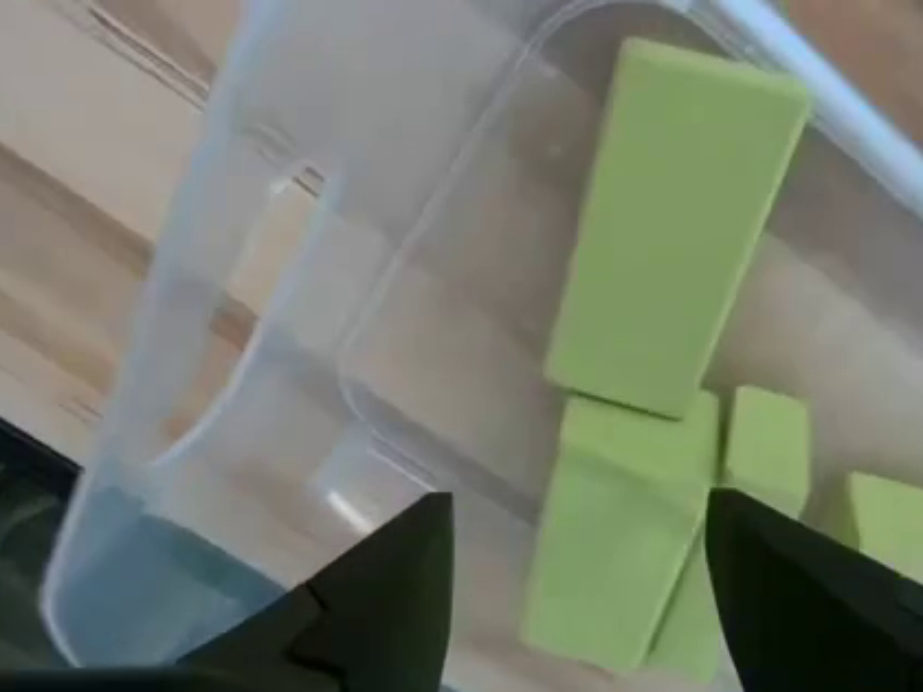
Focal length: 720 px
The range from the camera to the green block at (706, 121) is 11.0 cm.
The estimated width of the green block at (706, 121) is 2.8 cm.
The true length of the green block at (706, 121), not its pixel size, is 5.9 cm.
